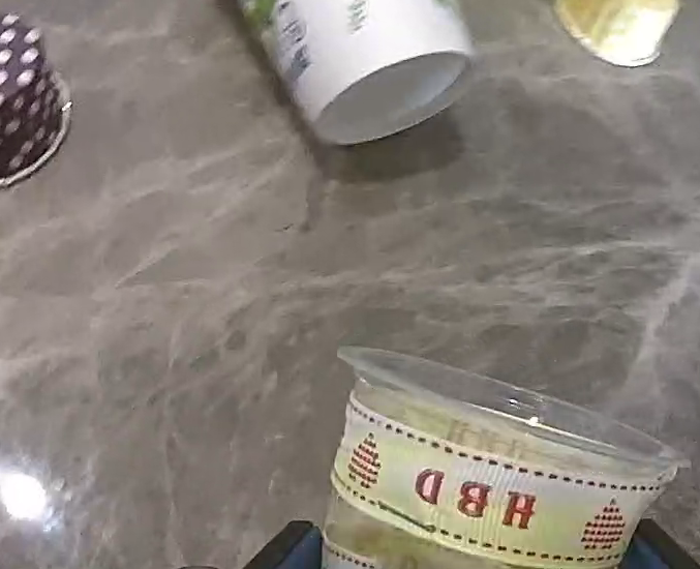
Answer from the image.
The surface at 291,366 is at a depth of 0.204 meters.
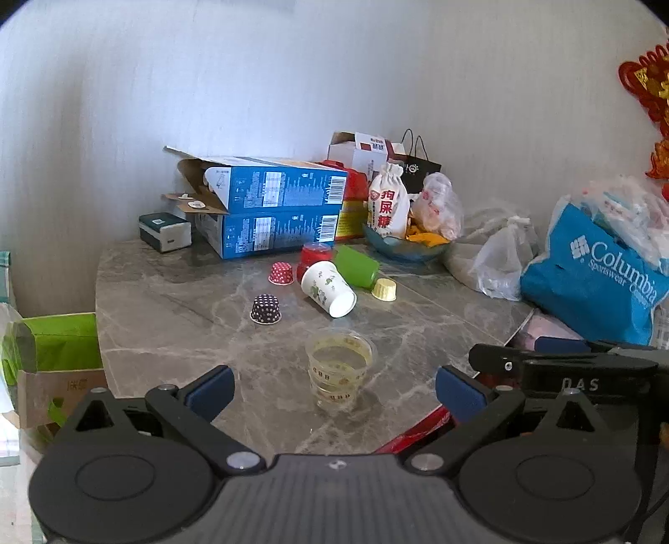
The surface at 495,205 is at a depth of 0.759 meters.
